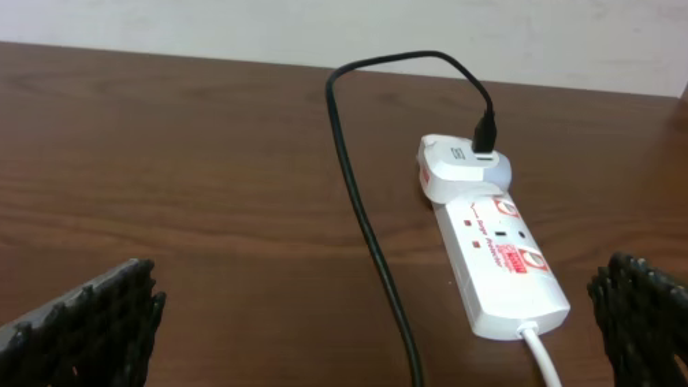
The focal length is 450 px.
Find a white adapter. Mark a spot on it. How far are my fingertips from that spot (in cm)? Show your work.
Where the fingertips would meet: at (362, 301), depth ≈ 9.5 cm
White adapter: at (514, 300), depth ≈ 27.6 cm
Forward = object depth - fingertip depth = 27.6 - 9.5 = 18.1 cm
Right of the fingertips ≈ 9.5 cm
Down from the fingertips ≈ 6.6 cm
Distance = √(forward² + right² + down²) = √(18.1² + 9.5² + 6.6²) = 21.5 cm
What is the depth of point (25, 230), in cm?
31.2
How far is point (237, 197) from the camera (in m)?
0.363
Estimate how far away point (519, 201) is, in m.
0.401
